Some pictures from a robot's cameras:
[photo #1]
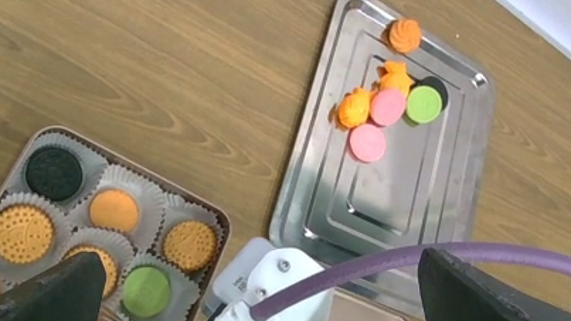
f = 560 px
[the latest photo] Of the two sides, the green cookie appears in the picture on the left.
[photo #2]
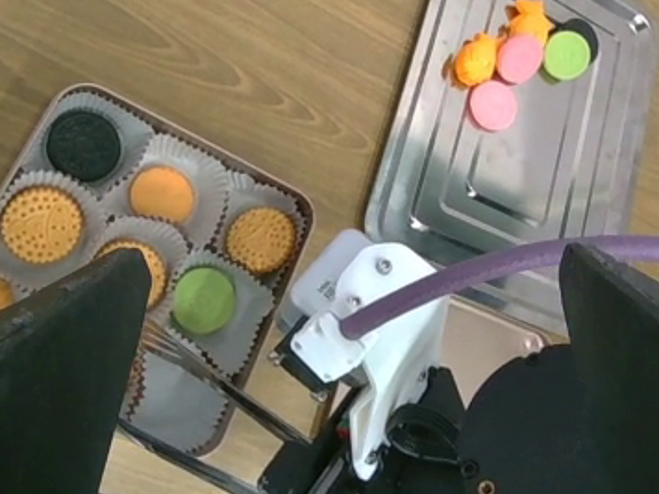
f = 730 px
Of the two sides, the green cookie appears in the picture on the left.
